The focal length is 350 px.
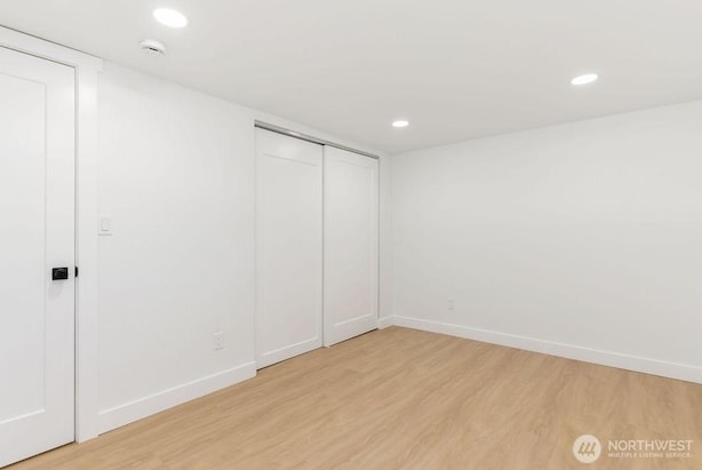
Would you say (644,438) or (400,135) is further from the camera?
(400,135)

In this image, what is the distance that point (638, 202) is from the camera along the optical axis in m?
3.31

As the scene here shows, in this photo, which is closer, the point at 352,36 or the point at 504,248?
the point at 352,36

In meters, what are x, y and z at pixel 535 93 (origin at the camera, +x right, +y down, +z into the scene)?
(1.47, -1.13, 2.85)

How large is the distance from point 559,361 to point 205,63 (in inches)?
159

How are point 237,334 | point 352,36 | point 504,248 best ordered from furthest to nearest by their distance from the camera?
point 504,248 → point 237,334 → point 352,36

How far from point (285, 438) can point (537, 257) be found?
3.10 metres

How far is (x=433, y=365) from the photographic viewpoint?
3452 millimetres

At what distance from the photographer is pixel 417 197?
15.6 ft

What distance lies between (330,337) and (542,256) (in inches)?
97.6

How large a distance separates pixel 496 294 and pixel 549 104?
208cm

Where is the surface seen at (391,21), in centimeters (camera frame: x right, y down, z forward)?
(21, -112, 188)

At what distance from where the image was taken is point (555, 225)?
12.3ft

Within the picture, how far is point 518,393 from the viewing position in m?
2.84

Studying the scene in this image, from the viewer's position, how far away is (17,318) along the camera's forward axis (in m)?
1.97

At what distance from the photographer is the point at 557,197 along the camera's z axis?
3.73 m

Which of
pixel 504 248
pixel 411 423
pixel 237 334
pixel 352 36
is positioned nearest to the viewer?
pixel 352 36

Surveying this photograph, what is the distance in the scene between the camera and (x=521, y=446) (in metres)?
2.15

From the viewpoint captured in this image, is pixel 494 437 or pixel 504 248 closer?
pixel 494 437

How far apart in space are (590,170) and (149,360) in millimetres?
4223

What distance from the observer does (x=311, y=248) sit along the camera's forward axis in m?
3.86

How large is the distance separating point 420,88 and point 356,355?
264 centimetres

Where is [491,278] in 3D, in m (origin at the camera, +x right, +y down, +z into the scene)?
(1.63, 0.51, 4.16)
